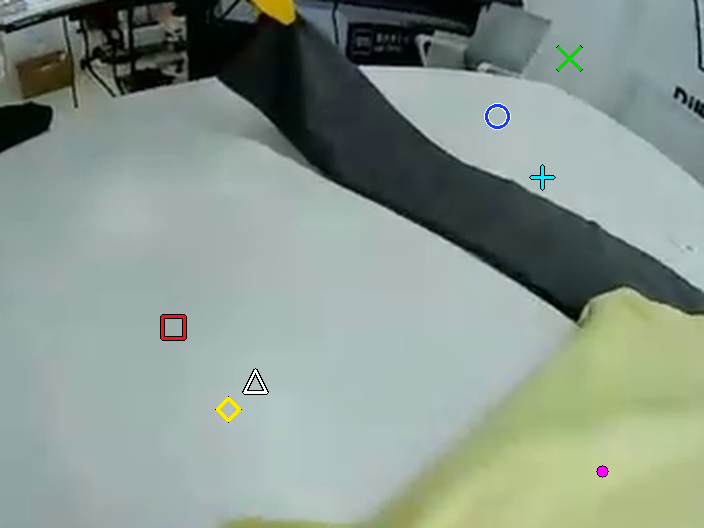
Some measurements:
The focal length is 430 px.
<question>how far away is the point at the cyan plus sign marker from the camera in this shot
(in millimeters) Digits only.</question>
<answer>383</answer>
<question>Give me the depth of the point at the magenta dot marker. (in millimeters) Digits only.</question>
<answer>147</answer>
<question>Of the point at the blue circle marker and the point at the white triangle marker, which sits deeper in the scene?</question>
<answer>point at the blue circle marker</answer>
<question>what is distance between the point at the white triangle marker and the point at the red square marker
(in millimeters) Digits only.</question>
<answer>44</answer>
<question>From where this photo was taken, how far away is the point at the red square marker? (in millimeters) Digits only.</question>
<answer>167</answer>
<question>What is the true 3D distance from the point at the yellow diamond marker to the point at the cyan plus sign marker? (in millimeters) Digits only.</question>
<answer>359</answer>
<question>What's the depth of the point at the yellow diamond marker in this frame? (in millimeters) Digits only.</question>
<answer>142</answer>
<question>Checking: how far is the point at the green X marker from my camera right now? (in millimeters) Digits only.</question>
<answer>1866</answer>
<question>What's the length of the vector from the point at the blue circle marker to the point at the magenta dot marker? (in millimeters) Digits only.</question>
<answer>477</answer>
